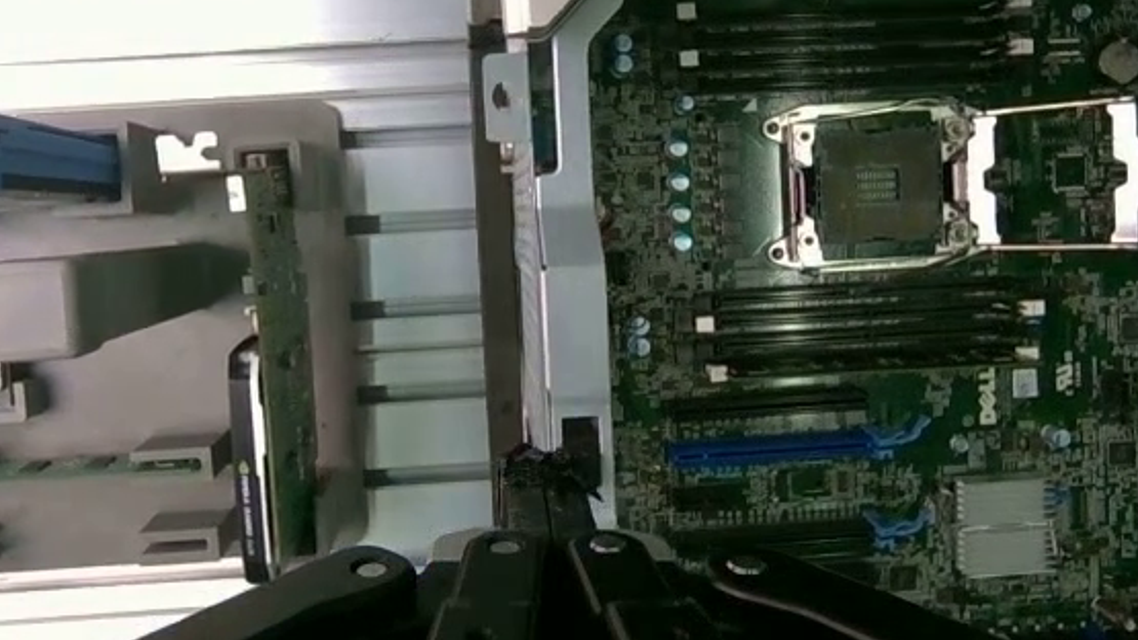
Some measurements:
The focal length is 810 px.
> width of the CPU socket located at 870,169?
It measures about 8 cm.
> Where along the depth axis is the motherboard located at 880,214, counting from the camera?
Estimated at 36 cm.
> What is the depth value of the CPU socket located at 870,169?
36 cm, roughly.
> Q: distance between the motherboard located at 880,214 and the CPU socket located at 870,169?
roughly 2 cm
